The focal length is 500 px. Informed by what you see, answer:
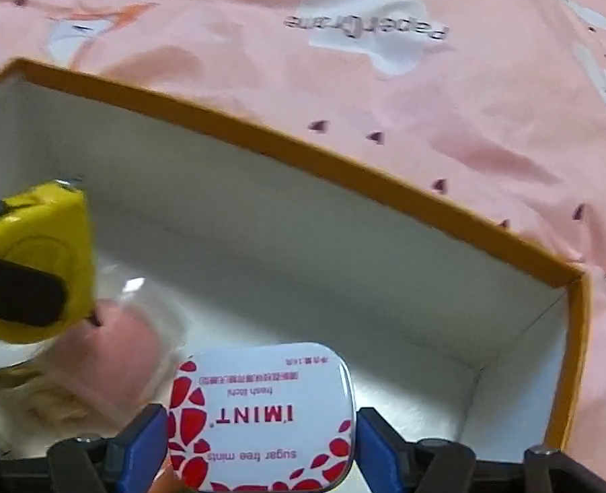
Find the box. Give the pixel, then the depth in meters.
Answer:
[305, 148], 0.203 meters

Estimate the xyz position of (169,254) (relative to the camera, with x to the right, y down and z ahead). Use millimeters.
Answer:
(-79, 4, 296)

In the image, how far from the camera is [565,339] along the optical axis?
7.15 inches

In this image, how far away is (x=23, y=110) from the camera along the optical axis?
0.247 meters

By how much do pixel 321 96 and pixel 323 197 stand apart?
0.214 metres

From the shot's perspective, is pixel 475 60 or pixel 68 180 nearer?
pixel 68 180

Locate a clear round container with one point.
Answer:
[136, 330]

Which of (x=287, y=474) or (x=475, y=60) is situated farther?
(x=475, y=60)

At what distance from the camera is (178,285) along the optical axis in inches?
11.25

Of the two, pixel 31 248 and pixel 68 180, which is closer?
pixel 31 248

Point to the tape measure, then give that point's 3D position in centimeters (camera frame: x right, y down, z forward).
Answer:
(35, 249), at (-8.7, 0.0, 14.9)

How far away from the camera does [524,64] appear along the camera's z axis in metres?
0.417

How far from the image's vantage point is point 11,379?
0.714ft

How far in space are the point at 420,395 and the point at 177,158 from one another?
0.179 metres

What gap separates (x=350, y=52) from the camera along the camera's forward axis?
1.542 feet

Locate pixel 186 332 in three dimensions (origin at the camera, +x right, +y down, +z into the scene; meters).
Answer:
(-0.064, 0.047, 0.270)

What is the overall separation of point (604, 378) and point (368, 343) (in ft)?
0.442

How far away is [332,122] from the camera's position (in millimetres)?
344

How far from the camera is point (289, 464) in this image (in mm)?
132

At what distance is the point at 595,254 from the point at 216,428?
321 mm
